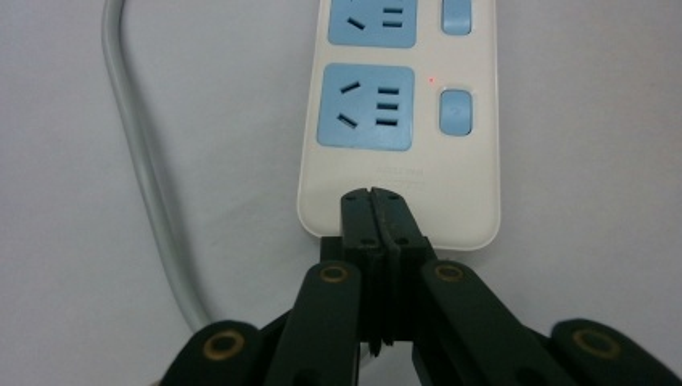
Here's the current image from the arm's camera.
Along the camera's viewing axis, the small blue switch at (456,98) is 13 cm out.
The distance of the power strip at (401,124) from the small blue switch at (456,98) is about 2 cm.
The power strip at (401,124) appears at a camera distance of 13 cm.
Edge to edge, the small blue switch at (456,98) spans 1 cm.
